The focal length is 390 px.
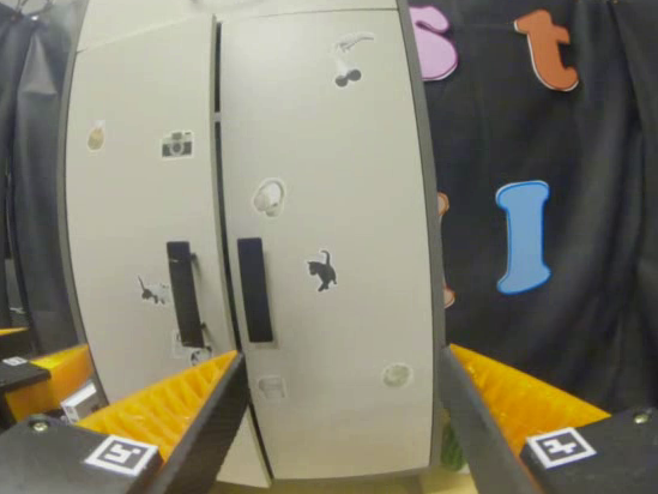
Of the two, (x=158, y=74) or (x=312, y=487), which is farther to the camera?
(x=312, y=487)

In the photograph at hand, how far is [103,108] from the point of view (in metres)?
0.45

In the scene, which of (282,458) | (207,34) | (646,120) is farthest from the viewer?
(646,120)

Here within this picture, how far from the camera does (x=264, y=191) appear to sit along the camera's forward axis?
48.3 centimetres

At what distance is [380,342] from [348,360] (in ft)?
0.17

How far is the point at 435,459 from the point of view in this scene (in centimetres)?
55.7

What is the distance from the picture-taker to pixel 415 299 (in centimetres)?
50.4

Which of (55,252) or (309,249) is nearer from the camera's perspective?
(309,249)

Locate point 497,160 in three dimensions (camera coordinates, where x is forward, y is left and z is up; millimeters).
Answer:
(860, -419, 233)

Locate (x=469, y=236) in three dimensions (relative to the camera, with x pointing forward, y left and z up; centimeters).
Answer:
(88.7, -33.9, 2.1)

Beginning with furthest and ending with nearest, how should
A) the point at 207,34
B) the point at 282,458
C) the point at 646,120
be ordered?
the point at 646,120 → the point at 282,458 → the point at 207,34

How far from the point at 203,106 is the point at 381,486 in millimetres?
917

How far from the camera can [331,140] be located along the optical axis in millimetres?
476

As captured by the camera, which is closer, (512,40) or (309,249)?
(309,249)

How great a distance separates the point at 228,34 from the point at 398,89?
266mm

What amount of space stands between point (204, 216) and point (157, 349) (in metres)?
0.22

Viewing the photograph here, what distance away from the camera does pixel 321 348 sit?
0.50m

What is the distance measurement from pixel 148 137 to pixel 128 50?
0.579ft

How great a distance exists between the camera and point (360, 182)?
0.48 m

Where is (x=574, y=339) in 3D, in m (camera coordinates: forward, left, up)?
(0.958, -0.727, -0.345)

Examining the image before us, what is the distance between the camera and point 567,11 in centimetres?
79.5

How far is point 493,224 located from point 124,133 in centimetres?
82.1

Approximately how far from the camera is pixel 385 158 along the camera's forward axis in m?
0.48
